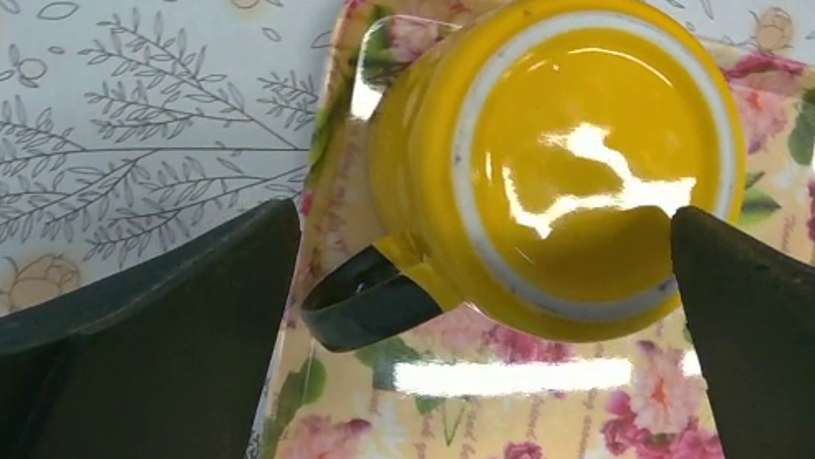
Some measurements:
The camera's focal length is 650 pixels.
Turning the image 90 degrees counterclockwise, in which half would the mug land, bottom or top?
Top
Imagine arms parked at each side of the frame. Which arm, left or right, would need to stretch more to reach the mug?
Left
